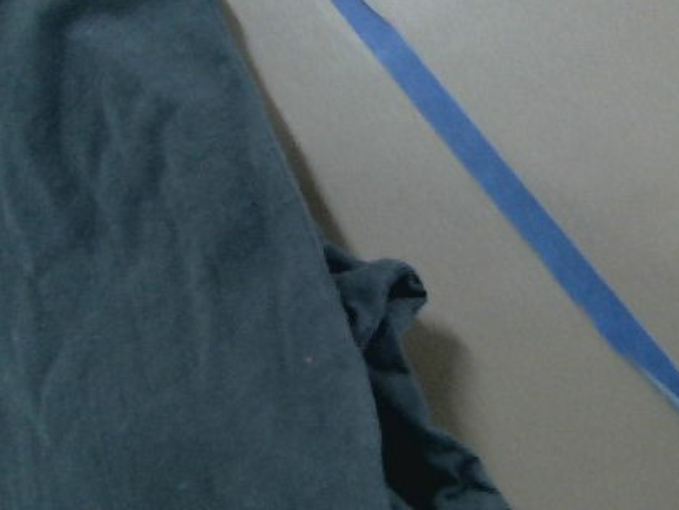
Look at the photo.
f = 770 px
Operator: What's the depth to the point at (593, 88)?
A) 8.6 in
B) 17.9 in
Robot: A
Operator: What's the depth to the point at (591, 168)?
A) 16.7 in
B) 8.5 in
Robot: B
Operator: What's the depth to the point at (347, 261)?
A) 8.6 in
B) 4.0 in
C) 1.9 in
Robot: A
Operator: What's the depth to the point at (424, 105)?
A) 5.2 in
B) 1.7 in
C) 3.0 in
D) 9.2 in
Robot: D
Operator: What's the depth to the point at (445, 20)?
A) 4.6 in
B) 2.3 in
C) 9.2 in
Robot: C
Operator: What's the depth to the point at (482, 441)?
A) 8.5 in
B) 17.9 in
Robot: A
